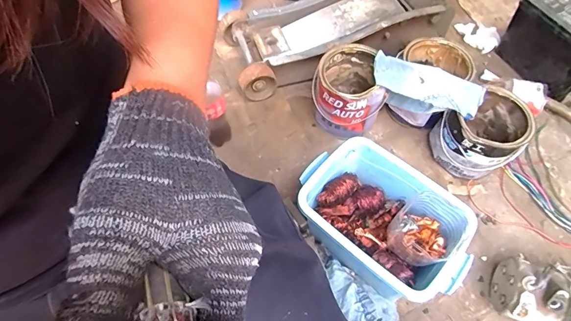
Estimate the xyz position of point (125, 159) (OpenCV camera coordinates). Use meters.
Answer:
(-0.067, -0.001, 0.150)

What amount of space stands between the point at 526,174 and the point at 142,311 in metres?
0.883

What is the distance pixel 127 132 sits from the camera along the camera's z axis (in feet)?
0.525

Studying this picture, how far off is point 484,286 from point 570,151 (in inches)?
15.48

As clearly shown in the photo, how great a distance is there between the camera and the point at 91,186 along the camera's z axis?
5.74 inches

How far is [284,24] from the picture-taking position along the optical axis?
980 mm

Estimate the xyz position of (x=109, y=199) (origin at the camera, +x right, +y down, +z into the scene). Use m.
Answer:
(-0.069, 0.015, 0.140)

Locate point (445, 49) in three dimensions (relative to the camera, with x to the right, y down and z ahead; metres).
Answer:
(0.372, -0.258, 0.834)

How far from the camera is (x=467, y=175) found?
0.777 metres

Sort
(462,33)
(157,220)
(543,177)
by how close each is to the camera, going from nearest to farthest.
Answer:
1. (157,220)
2. (543,177)
3. (462,33)

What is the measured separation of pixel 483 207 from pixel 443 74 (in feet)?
0.961

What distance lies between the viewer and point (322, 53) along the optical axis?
0.870m

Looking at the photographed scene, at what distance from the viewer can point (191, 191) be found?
15.2cm

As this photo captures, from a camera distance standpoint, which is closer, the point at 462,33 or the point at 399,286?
the point at 399,286

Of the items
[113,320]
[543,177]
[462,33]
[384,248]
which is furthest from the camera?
[462,33]

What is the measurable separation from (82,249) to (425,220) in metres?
0.596

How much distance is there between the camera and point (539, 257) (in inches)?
27.69

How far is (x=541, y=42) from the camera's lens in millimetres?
849

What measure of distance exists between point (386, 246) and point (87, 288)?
1.913ft

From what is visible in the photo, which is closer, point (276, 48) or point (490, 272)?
point (490, 272)

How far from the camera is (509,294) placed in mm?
602

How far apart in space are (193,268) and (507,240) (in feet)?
2.511

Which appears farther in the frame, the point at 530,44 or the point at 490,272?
the point at 530,44
